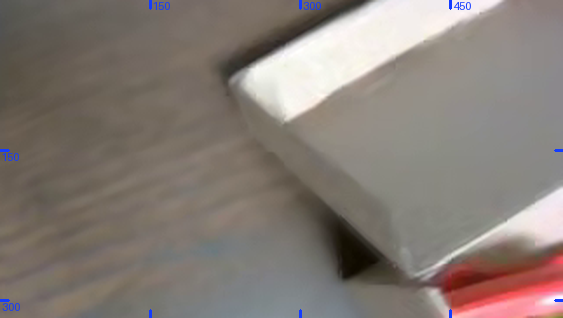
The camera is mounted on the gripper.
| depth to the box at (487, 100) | 12.1 inches |
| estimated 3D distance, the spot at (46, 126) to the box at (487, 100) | 9.3 inches |
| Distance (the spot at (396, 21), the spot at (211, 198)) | 6.0 inches |
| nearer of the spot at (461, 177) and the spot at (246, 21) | the spot at (461, 177) |
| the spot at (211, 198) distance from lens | 12.7 inches |
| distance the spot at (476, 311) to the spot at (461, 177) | 3.5 inches |
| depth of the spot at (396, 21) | 14.1 inches |
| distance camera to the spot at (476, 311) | 12.4 inches |
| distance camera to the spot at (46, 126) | 12.2 inches |
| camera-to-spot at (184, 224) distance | 12.5 inches |
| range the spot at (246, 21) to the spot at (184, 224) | 5.1 inches |
